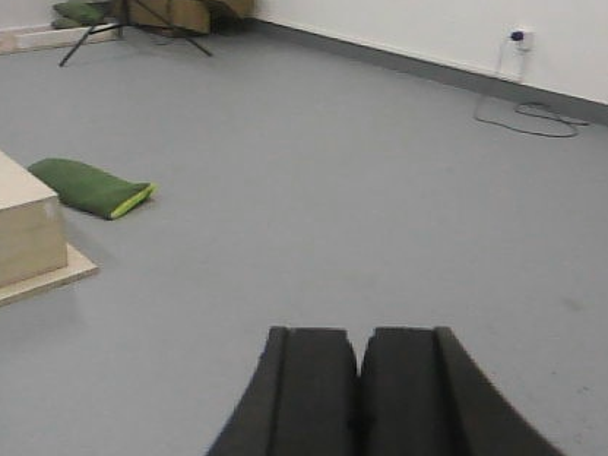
1. Is the spot at pixel [461, 53] nearer to the camera than the spot at pixel [436, 179], or the other way round? Answer in a sentence.
The spot at pixel [436, 179] is nearer the lens.
2. From this vantage point, how far off is the spot at pixel [100, 249]? Tell me briefly.
Around 2.17 m.
3. Is the spot at pixel [483, 164] nearer than 4.5 m to the camera or not? Return a boolean.
True
4. Which one's nearer, the spot at pixel [81, 78] or the spot at pixel [563, 136]? Answer in a sentence.
The spot at pixel [563, 136] is closer to the camera.
5. What distance is the spot at pixel [202, 139] from the camera at? Answer in a sentence.
The camera is 3.05 m from the spot at pixel [202, 139].
